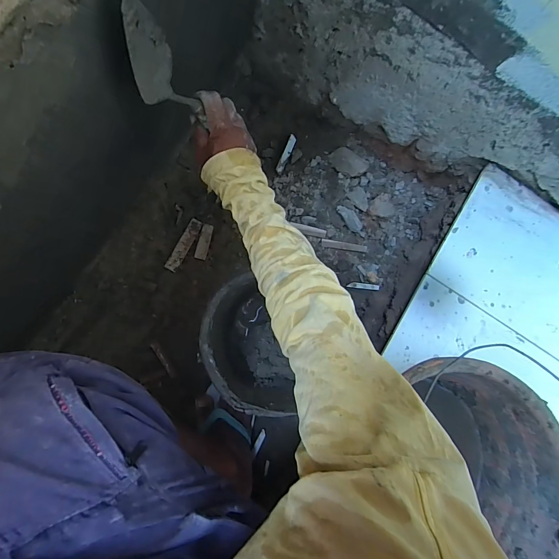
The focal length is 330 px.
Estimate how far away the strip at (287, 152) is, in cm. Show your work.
Opposite edges: (294, 135), (277, 174)
True span ≈ 9.1 cm
Apparent span = √((294 − 277)² + (174 − 135)²) = 43 px
Depth = focal length × true span ÷ apparent span = 330 × 9.1 ÷ 43 = 69.8 cm
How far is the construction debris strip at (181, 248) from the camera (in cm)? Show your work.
Opposite edges: (198, 220), (169, 270)
True span ≈ 11.9 cm
Apparent span = √((198 − 169)² + (270 − 220)²) = 58 px
Depth = focal length × true span ÷ apparent span = 330 × 11.9 ÷ 58 = 67.7 cm
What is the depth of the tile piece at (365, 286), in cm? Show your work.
Opposite edges: (346, 284), (380, 288)
True span ≈ 7.3 cm
Apparent span = √((380 − 346)² + (288 − 284)²) = 34 px
Depth = focal length × true span ÷ apparent span = 330 × 7.3 ÷ 34 = 70.9 cm
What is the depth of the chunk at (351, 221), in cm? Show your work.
Opposite edges: (341, 205), (360, 234)
True span ≈ 7.6 cm
Apparent span = √((360 − 341)² + (234 − 205)²) = 35 px
Depth = focal length × true span ÷ apparent span = 330 × 7.6 ÷ 35 = 71.7 cm
